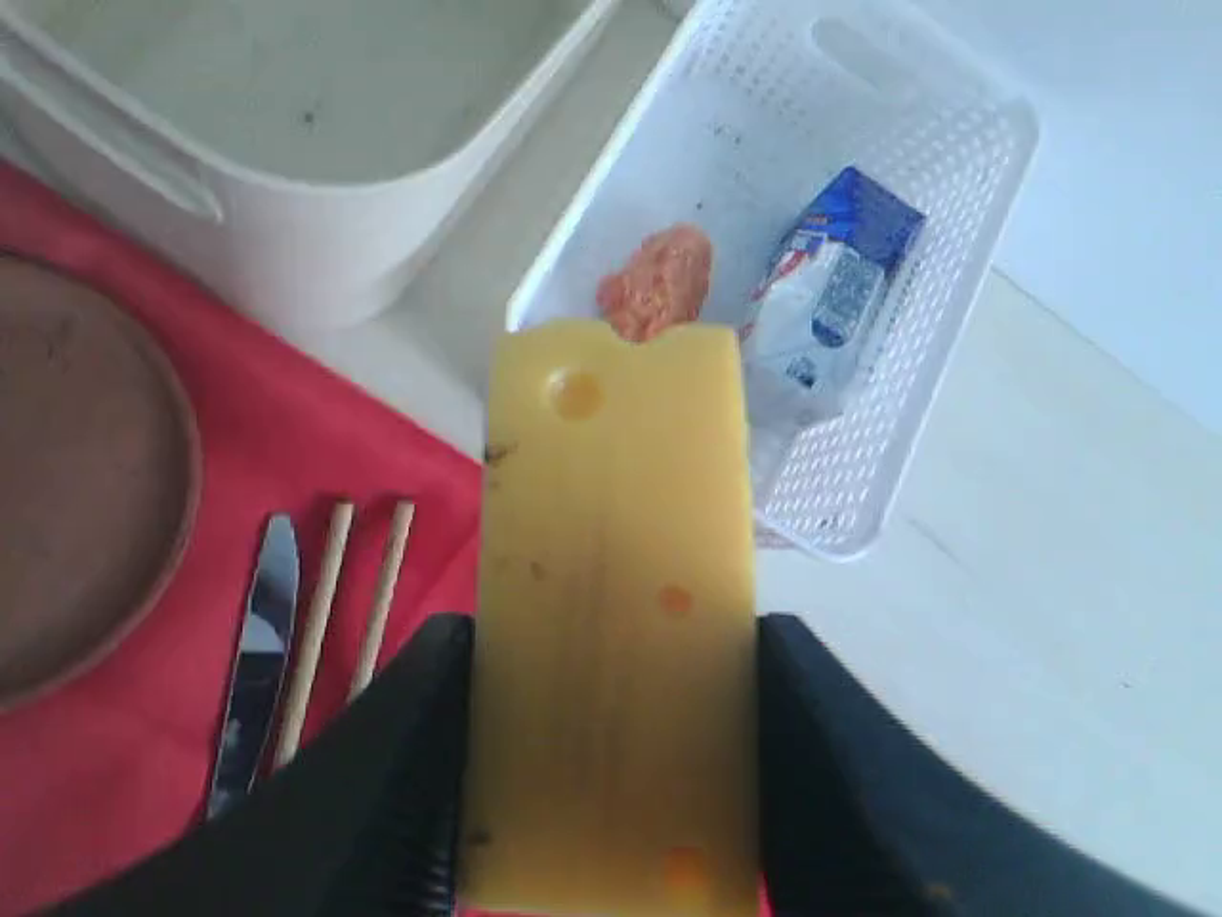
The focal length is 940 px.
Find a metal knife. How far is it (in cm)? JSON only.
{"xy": [264, 644], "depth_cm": 33.3}
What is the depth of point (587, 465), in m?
0.110
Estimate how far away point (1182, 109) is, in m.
0.355
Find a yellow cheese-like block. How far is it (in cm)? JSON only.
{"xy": [608, 801], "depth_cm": 9.8}
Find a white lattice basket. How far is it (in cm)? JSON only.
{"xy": [770, 94], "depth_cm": 43.8}
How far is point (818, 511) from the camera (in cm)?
36.3
